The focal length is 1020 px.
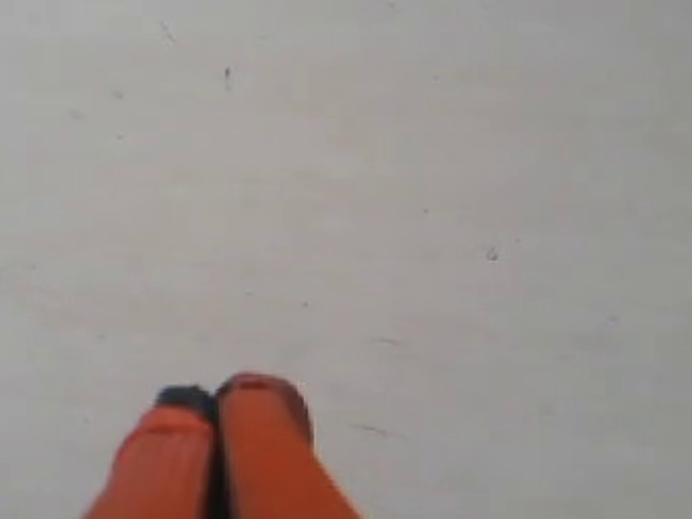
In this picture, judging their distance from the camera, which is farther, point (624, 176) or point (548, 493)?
point (624, 176)

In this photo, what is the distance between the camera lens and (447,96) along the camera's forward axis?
50.6cm

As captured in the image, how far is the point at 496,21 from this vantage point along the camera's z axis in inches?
22.45

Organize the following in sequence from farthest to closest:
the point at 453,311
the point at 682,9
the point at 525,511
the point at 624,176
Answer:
the point at 682,9
the point at 624,176
the point at 453,311
the point at 525,511

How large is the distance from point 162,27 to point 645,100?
0.26 m

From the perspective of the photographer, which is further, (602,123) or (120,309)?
(602,123)

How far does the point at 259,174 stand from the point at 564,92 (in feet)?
0.54

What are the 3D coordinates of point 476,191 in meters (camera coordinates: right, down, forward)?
(0.055, -0.030, 0.445)

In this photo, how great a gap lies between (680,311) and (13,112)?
310 millimetres

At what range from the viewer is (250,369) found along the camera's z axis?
35.8 cm

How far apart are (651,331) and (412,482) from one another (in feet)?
0.37

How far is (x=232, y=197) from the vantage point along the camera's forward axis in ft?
1.43

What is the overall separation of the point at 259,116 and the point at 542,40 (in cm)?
16.7

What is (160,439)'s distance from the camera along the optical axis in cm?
10.1

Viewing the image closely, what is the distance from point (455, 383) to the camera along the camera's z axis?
35.8cm

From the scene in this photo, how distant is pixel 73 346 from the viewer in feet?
1.19

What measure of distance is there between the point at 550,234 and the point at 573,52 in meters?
0.16

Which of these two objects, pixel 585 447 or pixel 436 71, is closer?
pixel 585 447

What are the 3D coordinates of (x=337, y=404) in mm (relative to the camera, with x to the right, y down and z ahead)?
(-3, 48, 348)

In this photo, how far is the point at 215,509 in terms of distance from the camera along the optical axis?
0.10 meters

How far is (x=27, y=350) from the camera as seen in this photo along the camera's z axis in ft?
1.18

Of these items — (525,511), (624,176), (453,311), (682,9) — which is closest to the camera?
(525,511)

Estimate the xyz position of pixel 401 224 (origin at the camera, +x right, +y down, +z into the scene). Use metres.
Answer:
(0.023, -0.015, 0.426)
